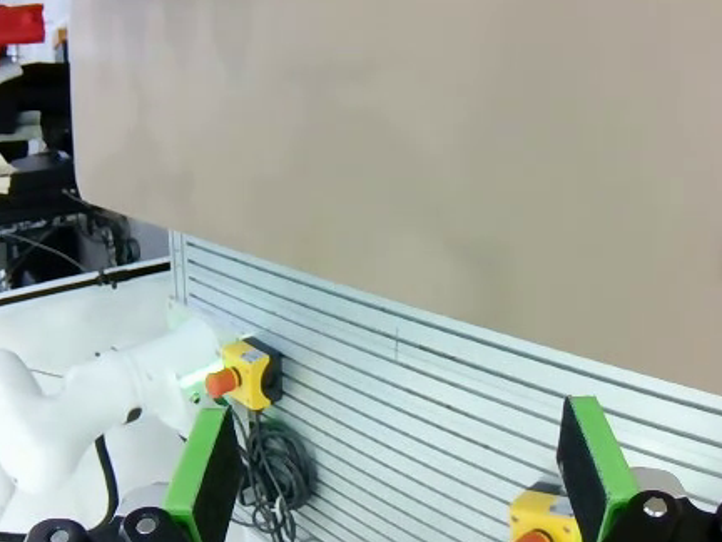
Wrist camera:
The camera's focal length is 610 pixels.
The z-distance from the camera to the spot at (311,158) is 52.7 cm.
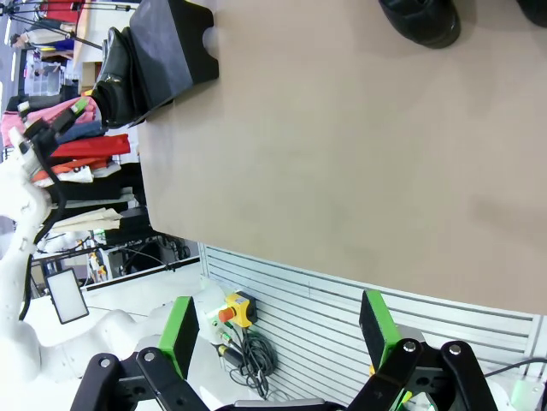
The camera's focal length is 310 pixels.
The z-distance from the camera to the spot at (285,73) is 43.9 cm.
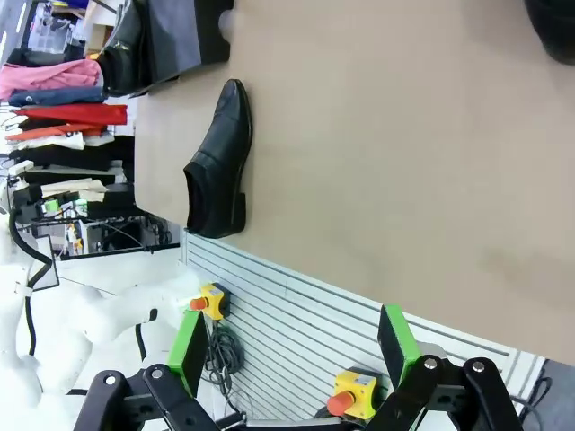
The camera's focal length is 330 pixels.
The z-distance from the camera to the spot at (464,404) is 8.6 cm.
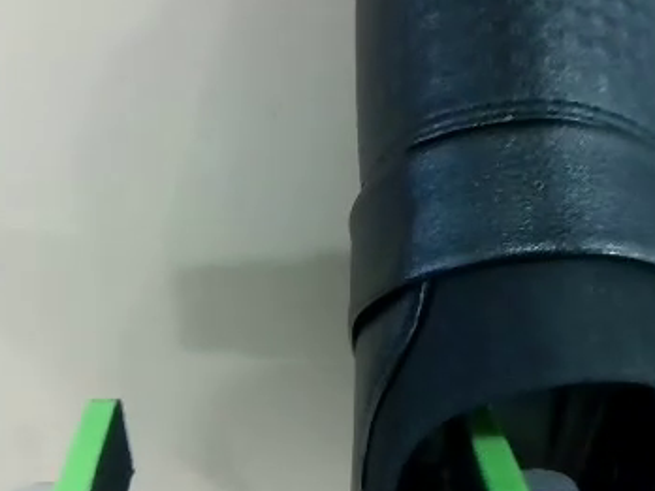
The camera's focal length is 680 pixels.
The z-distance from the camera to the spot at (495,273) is 10.2 cm.
